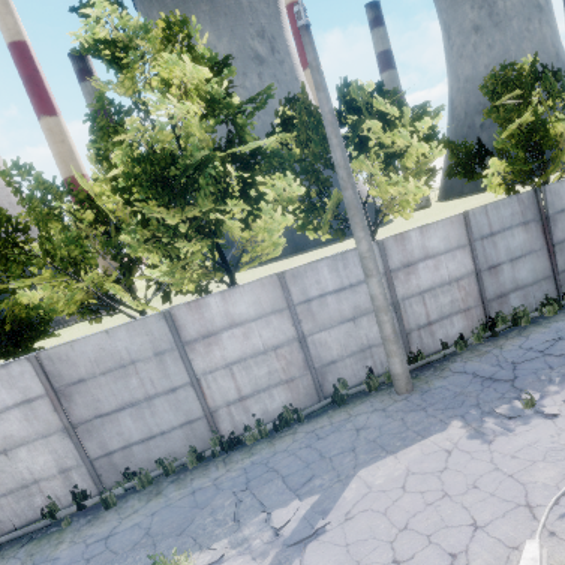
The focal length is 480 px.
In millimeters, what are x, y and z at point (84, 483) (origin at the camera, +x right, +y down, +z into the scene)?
(-4625, 4859, 11801)

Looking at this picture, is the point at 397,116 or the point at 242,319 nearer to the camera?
the point at 242,319

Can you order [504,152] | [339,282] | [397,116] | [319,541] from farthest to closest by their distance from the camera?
[504,152], [397,116], [339,282], [319,541]

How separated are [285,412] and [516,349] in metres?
6.41

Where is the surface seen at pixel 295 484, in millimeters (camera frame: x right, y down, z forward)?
(283, 4042, 9163)

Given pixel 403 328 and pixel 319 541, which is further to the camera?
pixel 403 328

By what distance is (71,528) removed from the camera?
35.1ft

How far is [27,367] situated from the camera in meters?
11.3

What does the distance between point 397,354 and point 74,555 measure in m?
8.01

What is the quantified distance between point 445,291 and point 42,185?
42.5ft

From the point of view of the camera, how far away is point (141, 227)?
12.5 metres

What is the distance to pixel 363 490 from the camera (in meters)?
8.12

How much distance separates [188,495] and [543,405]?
25.4ft

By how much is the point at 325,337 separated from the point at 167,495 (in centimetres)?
545

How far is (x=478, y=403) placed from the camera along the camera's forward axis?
9.78 meters

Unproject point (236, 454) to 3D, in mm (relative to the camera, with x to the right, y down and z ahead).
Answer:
(-1083, 4230, 11524)

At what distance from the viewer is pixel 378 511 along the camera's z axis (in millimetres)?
7385

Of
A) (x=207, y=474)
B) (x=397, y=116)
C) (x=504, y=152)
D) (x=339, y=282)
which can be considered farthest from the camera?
(x=504, y=152)

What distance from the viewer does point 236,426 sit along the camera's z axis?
12.5 metres

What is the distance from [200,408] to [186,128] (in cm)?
838

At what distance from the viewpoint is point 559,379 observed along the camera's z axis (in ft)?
31.2

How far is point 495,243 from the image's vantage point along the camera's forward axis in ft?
46.7

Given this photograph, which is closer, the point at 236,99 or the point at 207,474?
the point at 207,474
